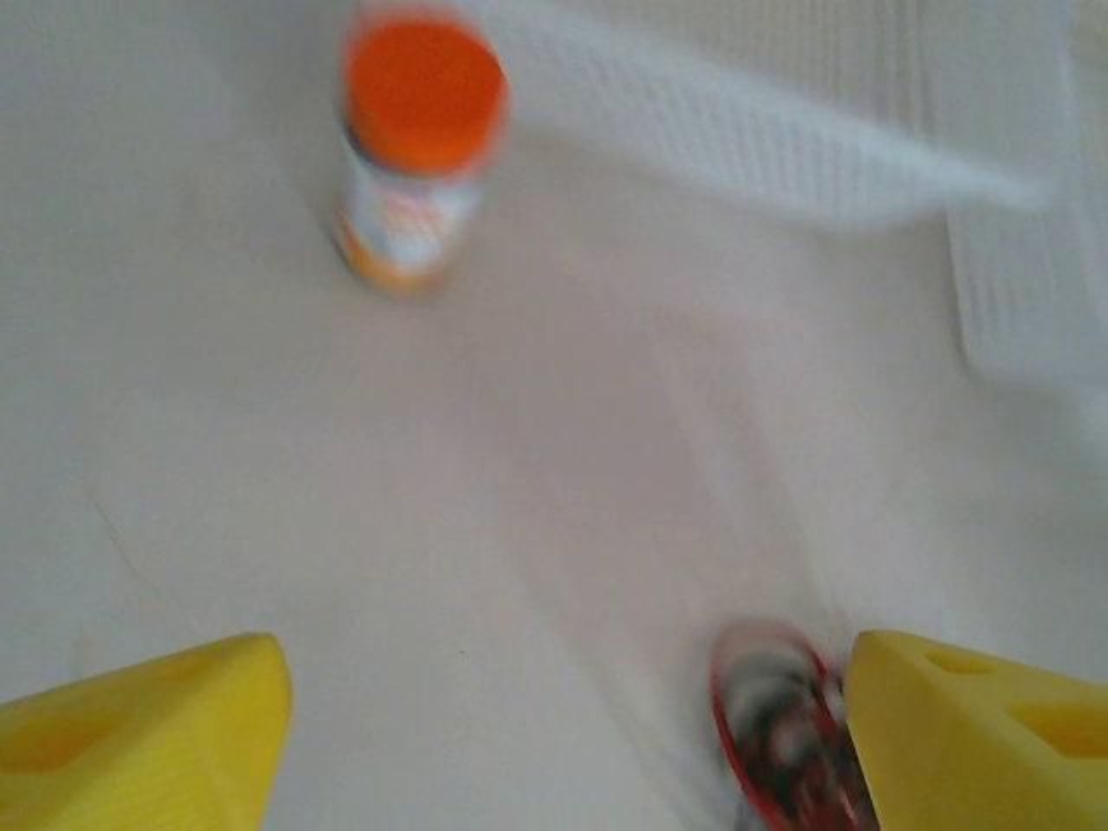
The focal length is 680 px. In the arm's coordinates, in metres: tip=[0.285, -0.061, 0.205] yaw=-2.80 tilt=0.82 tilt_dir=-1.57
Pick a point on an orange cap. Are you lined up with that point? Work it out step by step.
Orange cap: pixel (416, 148)
Spot straight below the gripper: (399, 648)
Offset right in the image ≈ -0.018 m, ignoring height (the point only appears right of the landing spot because of the viewpoint)
Offset up in the image ≈ 0.147 m
Image right, in the arm's axes = (cos(yaw), sin(yaw)) = (cos(-2.80), sin(-2.80)) = (-0.942, -0.335)
Image up, in the arm's axes = (-sin(yaw), cos(yaw)) = (0.335, -0.942)
Move = offset right * image right + offset up * image up = -0.018 * (-0.942, -0.335) + 0.147 * (0.335, -0.942) = (0.066, -0.132) m
Target = tip + move = (0.285, -0.061) + (0.066, -0.132) = (0.351, -0.193) m
Length of the move = sqrt(0.066^2 + (-0.132)^2) = 0.148 m
Lined up (within 0.02 m)? 0.148 >= 0.02, so no
